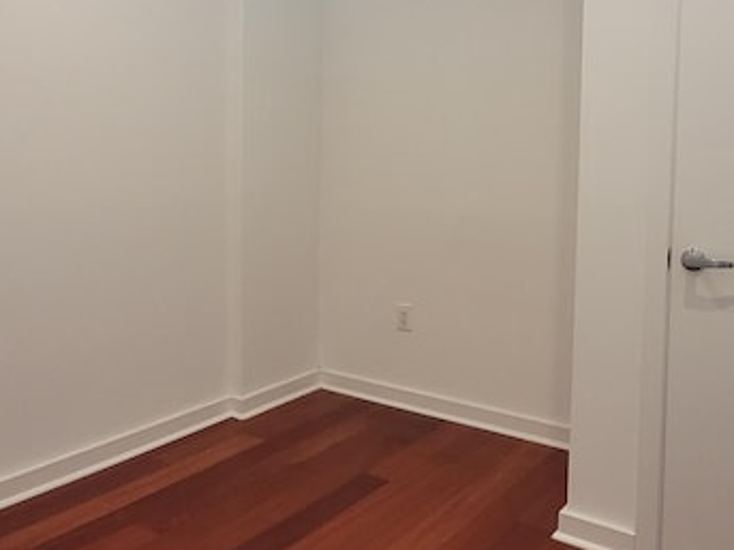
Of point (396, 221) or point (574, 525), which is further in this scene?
point (396, 221)

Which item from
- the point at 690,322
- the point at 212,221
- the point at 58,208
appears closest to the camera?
the point at 690,322

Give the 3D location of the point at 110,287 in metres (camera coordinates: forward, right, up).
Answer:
(2.76, -0.96, -0.04)

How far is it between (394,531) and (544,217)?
1359 mm

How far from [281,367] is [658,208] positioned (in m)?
2.02

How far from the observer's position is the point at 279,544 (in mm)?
2322

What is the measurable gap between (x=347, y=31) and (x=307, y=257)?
112 cm

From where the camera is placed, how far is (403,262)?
11.2ft

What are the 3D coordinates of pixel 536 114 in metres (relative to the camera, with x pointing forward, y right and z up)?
(2.94, 0.70, 0.66)

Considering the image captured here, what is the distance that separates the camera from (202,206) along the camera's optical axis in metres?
3.06

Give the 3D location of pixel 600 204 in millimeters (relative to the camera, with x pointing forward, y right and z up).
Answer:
(2148, 694, 214)

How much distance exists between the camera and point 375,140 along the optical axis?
339cm

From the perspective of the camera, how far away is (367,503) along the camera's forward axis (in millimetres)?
2566

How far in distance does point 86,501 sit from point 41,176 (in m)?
1.11

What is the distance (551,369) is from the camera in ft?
10.0

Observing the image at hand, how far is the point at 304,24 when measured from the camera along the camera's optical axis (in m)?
3.37

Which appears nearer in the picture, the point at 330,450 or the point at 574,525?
the point at 574,525

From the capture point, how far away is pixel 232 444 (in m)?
3.04

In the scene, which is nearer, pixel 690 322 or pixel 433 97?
pixel 690 322

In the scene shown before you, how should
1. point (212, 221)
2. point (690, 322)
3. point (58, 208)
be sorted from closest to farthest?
point (690, 322) < point (58, 208) < point (212, 221)

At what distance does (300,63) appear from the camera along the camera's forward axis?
3375 mm

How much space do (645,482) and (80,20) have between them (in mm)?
2378

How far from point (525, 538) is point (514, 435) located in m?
0.82
